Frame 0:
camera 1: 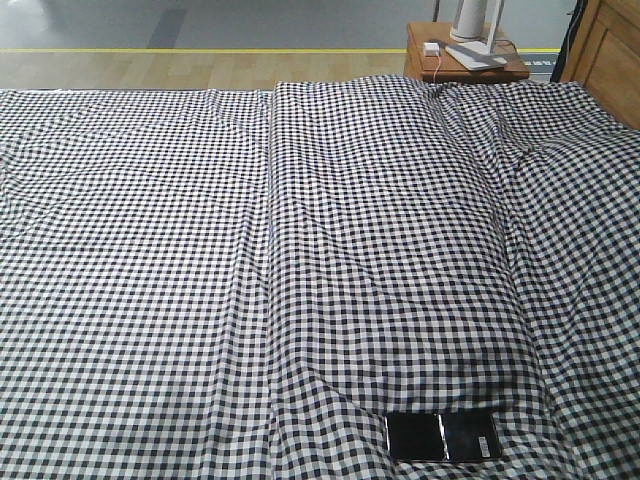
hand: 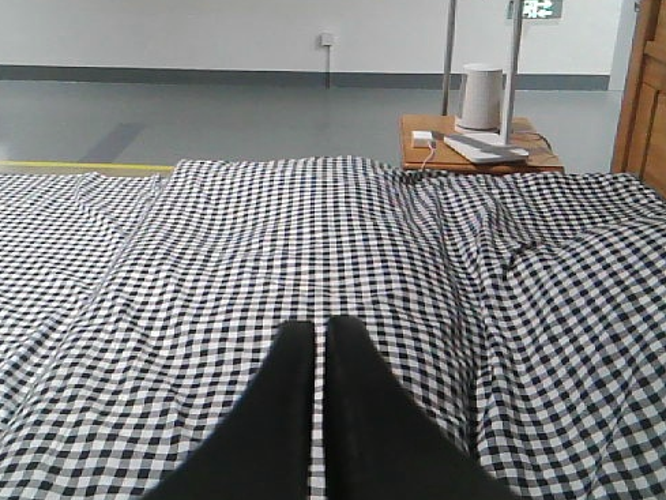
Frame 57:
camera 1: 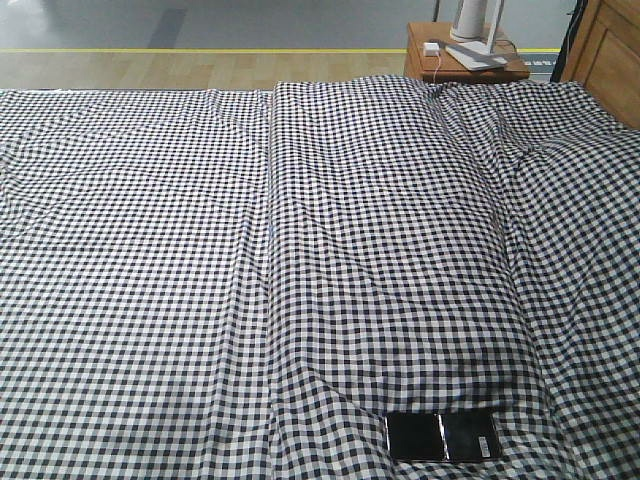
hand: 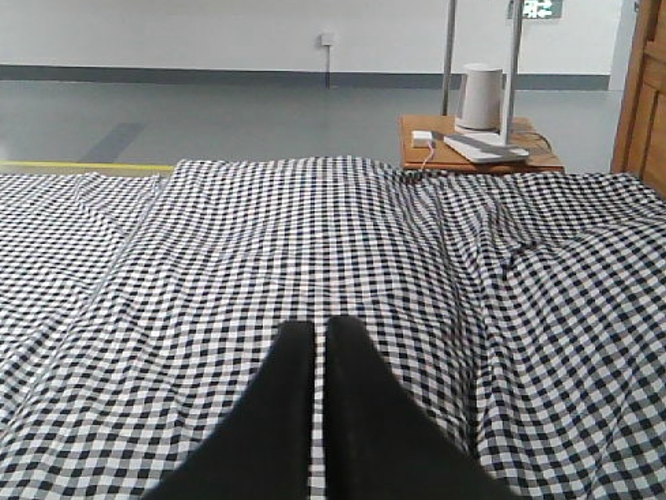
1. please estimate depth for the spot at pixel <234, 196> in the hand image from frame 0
1.325 metres.
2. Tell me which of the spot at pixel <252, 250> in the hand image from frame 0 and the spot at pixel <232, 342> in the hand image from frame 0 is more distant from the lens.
The spot at pixel <252, 250> in the hand image from frame 0.
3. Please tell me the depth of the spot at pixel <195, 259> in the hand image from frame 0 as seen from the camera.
1.083 metres.
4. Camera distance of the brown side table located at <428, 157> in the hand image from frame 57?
1.725 metres.
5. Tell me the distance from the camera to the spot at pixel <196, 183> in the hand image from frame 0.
1.423 metres.
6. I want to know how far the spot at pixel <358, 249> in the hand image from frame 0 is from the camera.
1.031 metres.
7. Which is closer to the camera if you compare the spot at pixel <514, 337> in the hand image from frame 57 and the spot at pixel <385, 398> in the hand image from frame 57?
The spot at pixel <385, 398> in the hand image from frame 57.
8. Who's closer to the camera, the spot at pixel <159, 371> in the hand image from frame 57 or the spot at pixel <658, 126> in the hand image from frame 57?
The spot at pixel <159, 371> in the hand image from frame 57.
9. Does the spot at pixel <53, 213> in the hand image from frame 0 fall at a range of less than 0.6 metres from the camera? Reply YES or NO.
NO.
